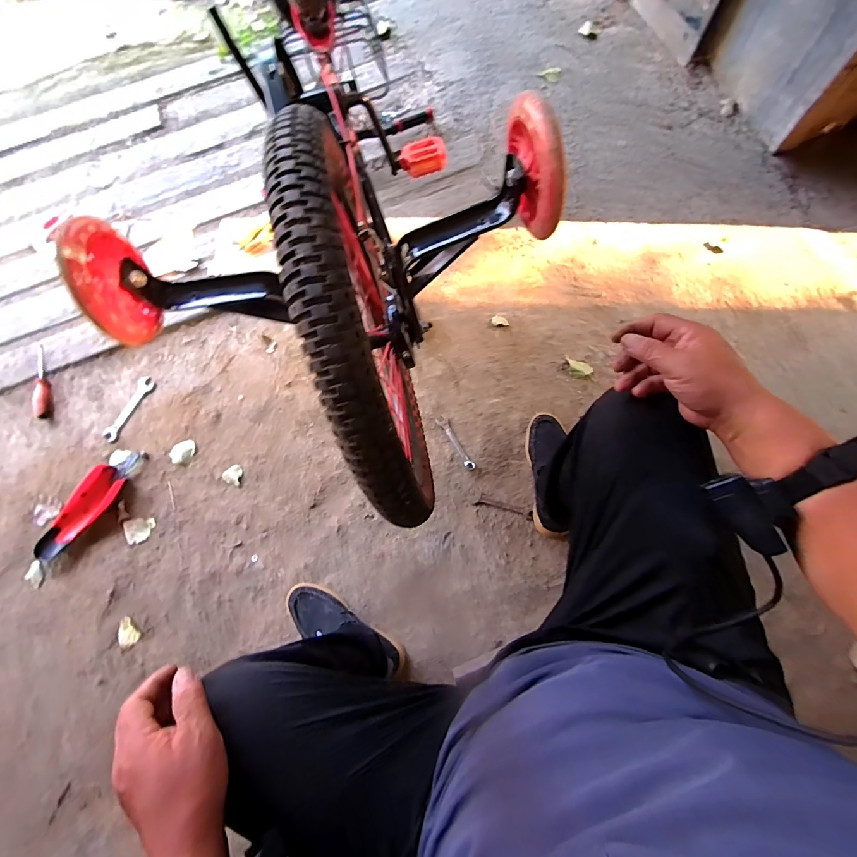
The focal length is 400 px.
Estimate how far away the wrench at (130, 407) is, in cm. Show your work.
Edge pixels: (151, 378), (105, 440)
Real size parallel to the image plane ≈ 19.9 cm
Apparent size = √((151 - 105)² + (440 - 378)²) = 77 px
Depth = focal length · real size / apparent size = 400 · 19.9 / 77 = 103.4 cm
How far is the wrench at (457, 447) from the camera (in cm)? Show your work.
Edge pixels: (440, 417), (474, 470)
Real size parallel to the image plane ≈ 14.8 cm
Apparent size = √((474 - 440)² + (470 - 417)²) = 63 px
Depth = focal length · real size / apparent size = 400 · 14.8 / 63 = 94.0 cm
